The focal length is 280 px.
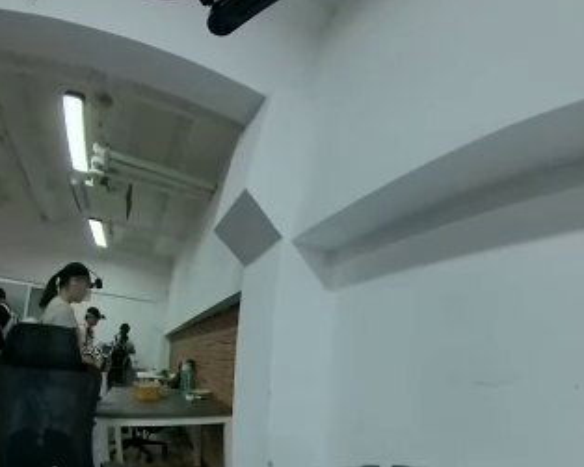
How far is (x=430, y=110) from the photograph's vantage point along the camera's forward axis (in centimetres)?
59.9

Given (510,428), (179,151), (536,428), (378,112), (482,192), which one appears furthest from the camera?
(179,151)

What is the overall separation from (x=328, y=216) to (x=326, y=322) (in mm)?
372

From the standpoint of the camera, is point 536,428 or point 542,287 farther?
point 542,287

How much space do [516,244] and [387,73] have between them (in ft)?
2.158

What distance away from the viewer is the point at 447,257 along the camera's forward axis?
0.601 metres

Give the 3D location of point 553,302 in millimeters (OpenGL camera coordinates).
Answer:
(458, -93, -349)

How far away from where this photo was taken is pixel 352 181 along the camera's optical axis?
777 mm

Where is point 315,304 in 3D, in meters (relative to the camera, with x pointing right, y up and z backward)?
(0.074, -0.240, -0.960)

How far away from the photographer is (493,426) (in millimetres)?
347

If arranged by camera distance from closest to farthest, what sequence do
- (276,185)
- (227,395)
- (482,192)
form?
(482,192) < (276,185) < (227,395)

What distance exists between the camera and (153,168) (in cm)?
334.5

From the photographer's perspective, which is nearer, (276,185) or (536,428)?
(536,428)

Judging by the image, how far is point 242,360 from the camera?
107.1 cm

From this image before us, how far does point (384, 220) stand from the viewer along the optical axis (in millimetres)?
793

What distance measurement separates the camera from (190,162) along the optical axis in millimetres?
3578

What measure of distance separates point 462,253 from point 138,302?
6.958 meters

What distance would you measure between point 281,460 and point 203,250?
8.331 feet

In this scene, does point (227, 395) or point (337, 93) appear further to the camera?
point (227, 395)

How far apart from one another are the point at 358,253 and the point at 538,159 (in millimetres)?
596

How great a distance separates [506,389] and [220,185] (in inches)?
126.36

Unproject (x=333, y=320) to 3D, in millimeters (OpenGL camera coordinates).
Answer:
(134, -292, -919)

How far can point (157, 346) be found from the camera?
5.982 m
